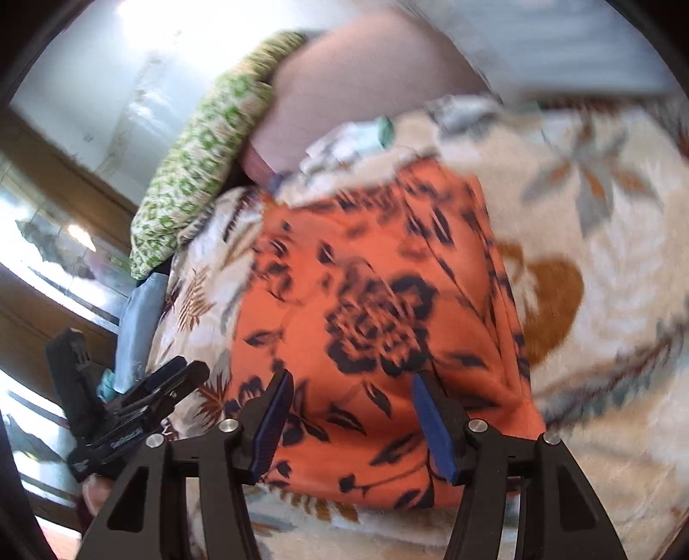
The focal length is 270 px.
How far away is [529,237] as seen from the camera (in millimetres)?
171

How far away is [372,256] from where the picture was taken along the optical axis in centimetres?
18.1

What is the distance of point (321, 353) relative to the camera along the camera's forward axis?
0.538 feet

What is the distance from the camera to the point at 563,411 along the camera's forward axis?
10.7cm

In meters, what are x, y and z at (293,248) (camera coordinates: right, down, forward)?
(-0.052, -0.051, 0.241)

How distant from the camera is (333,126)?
1.236ft

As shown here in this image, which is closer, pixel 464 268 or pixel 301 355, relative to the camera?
pixel 464 268

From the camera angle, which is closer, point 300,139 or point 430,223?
point 430,223

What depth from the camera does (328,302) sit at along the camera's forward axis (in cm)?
18.6

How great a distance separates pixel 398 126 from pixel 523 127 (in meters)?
0.192

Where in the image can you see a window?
(51,241)

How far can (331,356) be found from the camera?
16.0 centimetres

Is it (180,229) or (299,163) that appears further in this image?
(180,229)

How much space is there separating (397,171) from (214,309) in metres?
0.337

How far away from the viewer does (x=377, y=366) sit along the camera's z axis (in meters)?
0.143

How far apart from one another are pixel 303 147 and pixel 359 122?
0.393 feet

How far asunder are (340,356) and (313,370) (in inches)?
0.74

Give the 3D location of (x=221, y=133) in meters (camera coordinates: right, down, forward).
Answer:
(-0.232, -0.309, 0.368)
